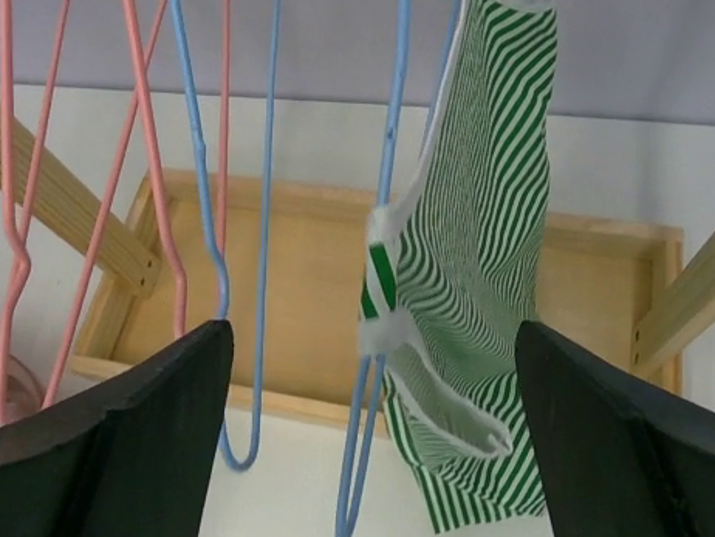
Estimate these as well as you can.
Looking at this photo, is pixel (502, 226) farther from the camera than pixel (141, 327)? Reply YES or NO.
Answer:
NO
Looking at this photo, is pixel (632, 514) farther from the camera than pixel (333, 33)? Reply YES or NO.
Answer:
NO
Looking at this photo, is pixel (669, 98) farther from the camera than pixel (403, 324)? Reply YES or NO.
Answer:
YES
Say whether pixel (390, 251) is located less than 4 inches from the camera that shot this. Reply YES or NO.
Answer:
NO
